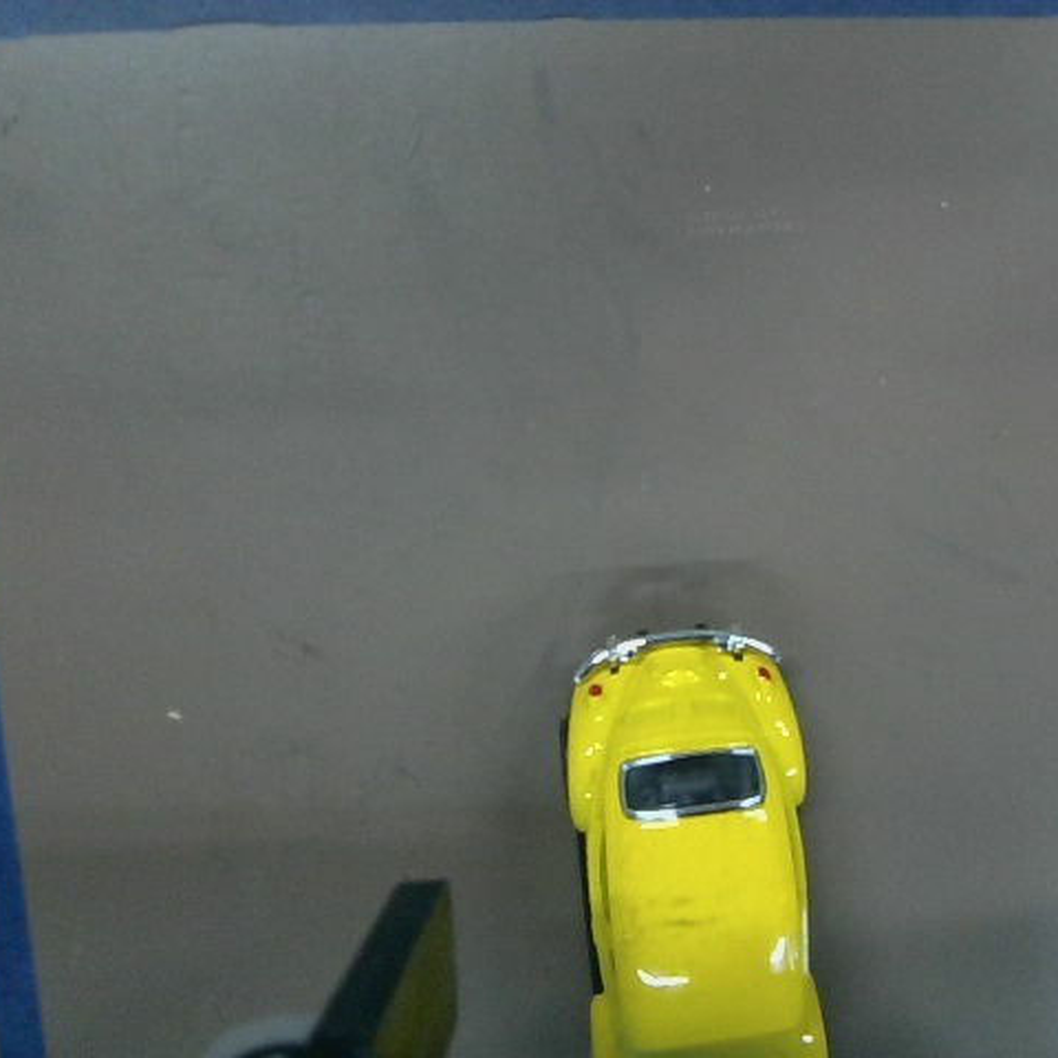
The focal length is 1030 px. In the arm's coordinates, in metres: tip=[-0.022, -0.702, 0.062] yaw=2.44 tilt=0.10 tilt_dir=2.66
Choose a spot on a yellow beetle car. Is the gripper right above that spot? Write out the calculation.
Yellow beetle car: at (684, 743)
Going straight down, the gripper lands at: (739, 852)
Gap right in the picture ~ -0.009 m
Gap up in the picture ~ 0.016 m
Picture right, in the arm's axes = (cos(yaw), sin(yaw)) = (cos(2.44), sin(2.44)) = (-0.764, 0.645)
Picture up, in the arm's axes = (-sin(yaw), cos(yaw)) = (-0.645, -0.764)
Move = gap right * picture right + gap up * picture up = -0.009 * (-0.764, 0.645) + 0.016 * (-0.645, -0.764) = (-0.003, -0.018) m
Target = tip + move = (-0.022, -0.702) + (-0.003, -0.018) = (-0.025, -0.720) m
Distance to move = sqrt((-0.003)**2 + (-0.018)**2) = 0.018 m
Lined up (within 0.02 m)? 0.018 < 0.02, so yes
